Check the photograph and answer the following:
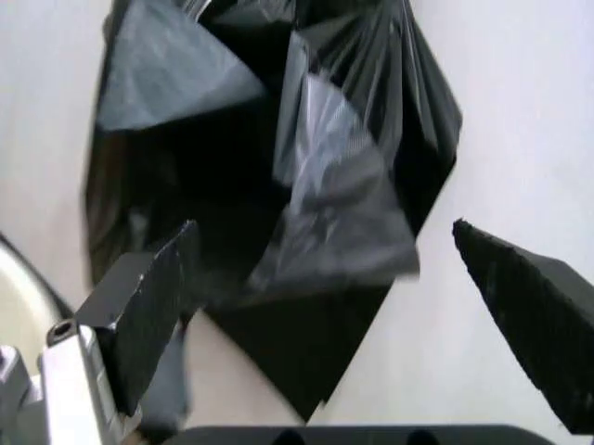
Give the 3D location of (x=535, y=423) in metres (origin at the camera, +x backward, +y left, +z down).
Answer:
(-0.323, -0.261, 0.159)

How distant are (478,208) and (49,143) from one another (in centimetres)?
56.6

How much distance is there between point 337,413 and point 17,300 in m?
0.334

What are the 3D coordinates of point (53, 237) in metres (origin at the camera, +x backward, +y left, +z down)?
(-0.460, 0.372, 0.012)

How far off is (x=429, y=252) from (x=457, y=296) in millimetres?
46

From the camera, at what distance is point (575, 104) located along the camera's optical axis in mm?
274

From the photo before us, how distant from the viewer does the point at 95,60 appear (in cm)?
39.5

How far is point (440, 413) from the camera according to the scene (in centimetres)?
34.8

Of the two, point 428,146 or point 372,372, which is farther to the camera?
point 372,372

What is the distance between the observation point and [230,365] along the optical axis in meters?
0.413

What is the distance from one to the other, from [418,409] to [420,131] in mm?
242

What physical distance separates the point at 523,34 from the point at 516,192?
110mm

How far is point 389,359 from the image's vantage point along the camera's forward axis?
1.164ft

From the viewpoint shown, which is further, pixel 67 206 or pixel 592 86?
pixel 67 206

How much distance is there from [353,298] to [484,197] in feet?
0.510

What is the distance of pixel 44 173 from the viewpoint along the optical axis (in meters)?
0.446

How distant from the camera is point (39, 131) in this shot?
435 mm

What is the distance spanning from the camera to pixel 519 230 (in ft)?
0.985

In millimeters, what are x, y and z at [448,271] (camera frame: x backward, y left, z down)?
(-323, -167, 36)

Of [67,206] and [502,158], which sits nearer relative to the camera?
[502,158]

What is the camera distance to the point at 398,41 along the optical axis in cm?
27.3
